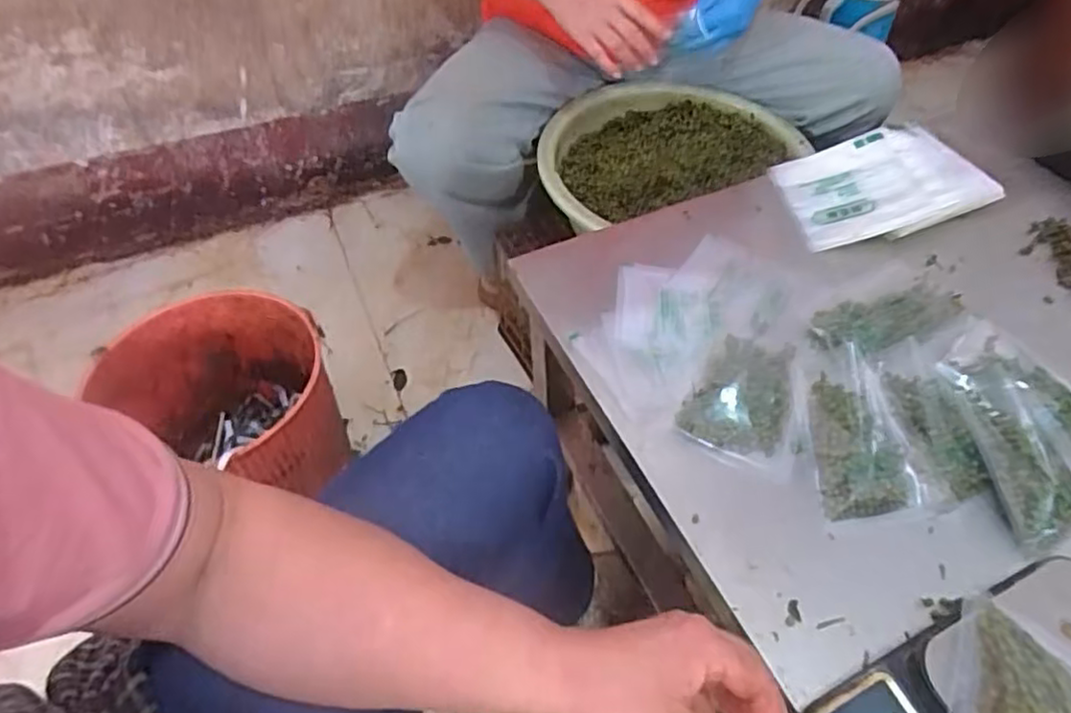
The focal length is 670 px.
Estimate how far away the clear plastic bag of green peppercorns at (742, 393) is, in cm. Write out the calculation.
Edge pixels: (736, 336), (736, 459)
True size ~ 10.1 cm
Size in the image = 459 - 336 = 123 px
Distance = focal length * true size / size in the image = 670 * 10.1 / 123 = 55.0 cm
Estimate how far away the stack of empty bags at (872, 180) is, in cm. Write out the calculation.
Edge pixels: (808, 244), (991, 177)
True size ~ 21.7 cm
Size in the image = sqrt((991 - 808)**2 + (244 - 177)**2) = 195 px
Distance = focal length * true size / size in the image = 670 * 21.7 / 195 = 74.6 cm
